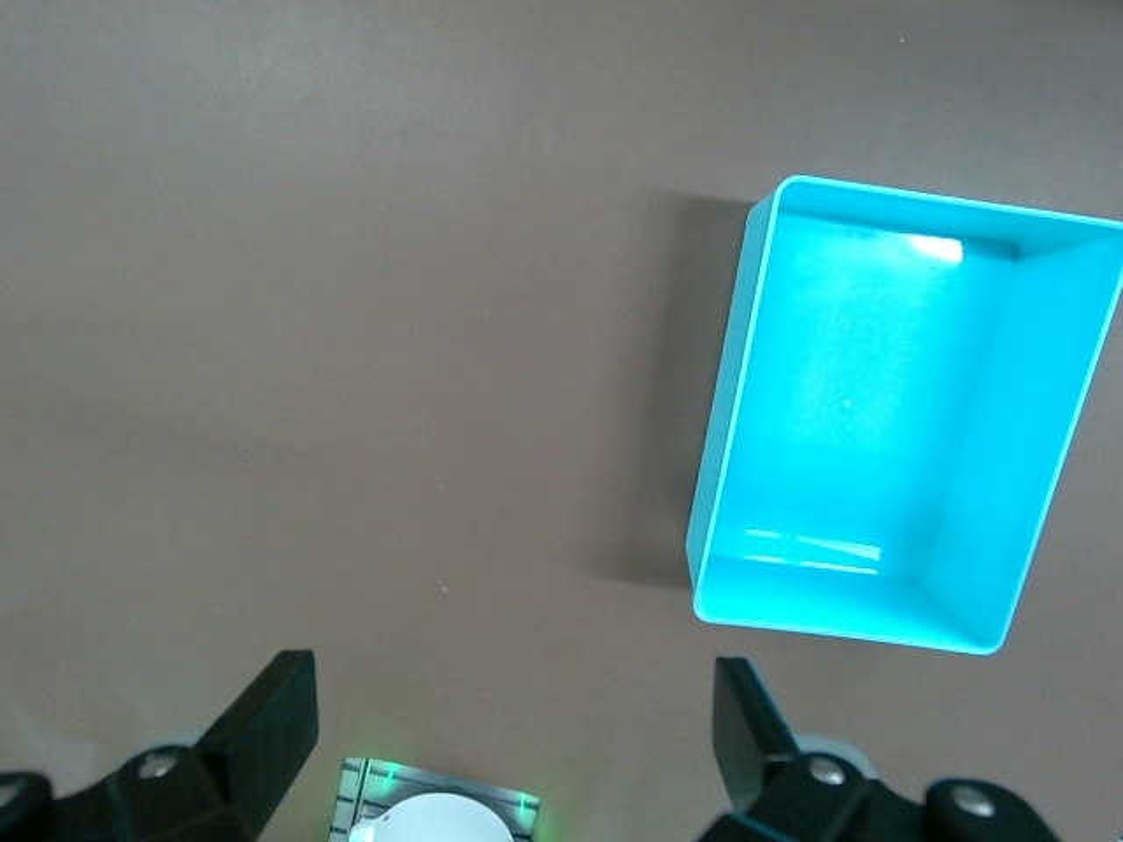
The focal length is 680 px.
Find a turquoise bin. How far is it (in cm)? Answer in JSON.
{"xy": [915, 334], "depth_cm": 54.8}
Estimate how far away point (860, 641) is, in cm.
61.9
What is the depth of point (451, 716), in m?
0.642
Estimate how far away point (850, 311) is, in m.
0.545
